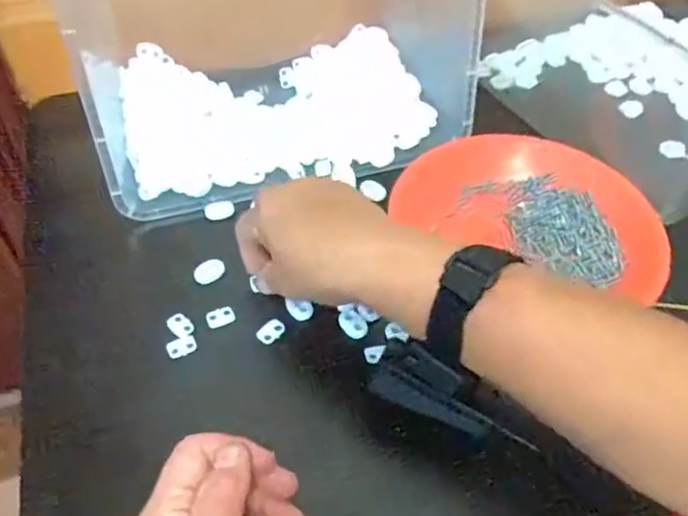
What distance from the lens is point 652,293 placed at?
42.4 centimetres

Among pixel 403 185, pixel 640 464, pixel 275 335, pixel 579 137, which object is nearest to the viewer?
pixel 640 464

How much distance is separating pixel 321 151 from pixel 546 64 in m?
0.265

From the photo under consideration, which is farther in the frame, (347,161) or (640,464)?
(347,161)

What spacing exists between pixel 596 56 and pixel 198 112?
0.405 m

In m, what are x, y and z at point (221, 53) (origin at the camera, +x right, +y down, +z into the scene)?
(-0.133, -0.223, 0.667)

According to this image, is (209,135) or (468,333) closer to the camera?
(468,333)

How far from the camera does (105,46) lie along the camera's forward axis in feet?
2.158

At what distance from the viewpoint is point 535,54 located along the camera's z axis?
24.68 inches

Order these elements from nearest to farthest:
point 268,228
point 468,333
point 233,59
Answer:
point 468,333
point 268,228
point 233,59

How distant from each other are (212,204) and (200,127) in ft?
0.268

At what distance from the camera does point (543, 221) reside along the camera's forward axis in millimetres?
478

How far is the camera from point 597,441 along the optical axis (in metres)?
0.287

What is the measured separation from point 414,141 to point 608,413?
0.312 meters

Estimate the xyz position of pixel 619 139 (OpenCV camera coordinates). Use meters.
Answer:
(0.242, -0.105, 0.548)

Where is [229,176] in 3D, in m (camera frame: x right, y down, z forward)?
(-0.093, -0.066, 0.498)

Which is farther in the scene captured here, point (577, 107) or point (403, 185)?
point (577, 107)

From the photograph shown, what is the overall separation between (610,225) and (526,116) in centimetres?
15.1

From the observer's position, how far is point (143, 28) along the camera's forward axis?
25.64 inches

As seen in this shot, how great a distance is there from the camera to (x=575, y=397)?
11.22 inches

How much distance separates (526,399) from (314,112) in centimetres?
34.1

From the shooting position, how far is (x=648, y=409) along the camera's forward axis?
27.2 centimetres

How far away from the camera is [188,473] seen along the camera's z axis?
28.5cm
